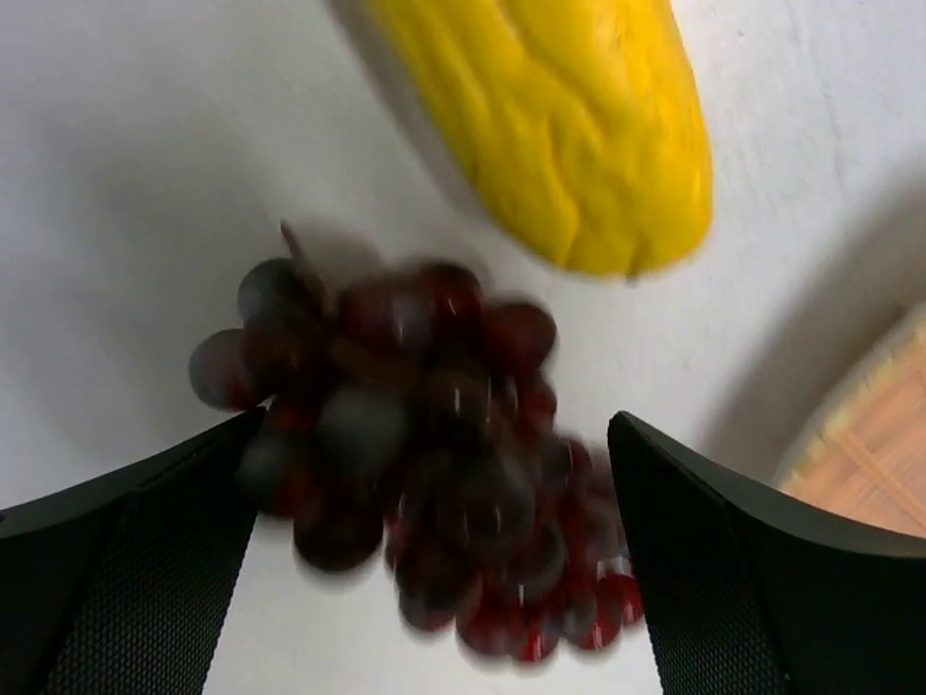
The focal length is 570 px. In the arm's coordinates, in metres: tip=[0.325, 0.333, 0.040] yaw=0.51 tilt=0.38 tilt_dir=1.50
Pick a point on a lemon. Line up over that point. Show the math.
Lemon: pixel (565, 131)
Spot straight below the gripper: (439, 419)
Gap right in the image ~ 0.014 m
Gap up in the image ~ 0.078 m
Image right, in the arm's axes = (cos(yaw), sin(yaw)) = (cos(0.51), sin(0.51)) = (0.873, 0.488)
Image up, in the arm's axes = (-sin(yaw), cos(yaw)) = (-0.488, 0.873)
Move = gap right * image right + gap up * image up = 0.014 * (0.873, 0.488) + 0.078 * (-0.488, 0.873) = (-0.026, 0.075) m
Goal = tip + move = (0.325, 0.333) + (-0.026, 0.075) = (0.299, 0.408) m
Length of the move = sqrt((-0.026)**2 + 0.075**2) = 0.079 m
Lined up to begin with (within 0.02 m)? 0.079 >= 0.02, so no
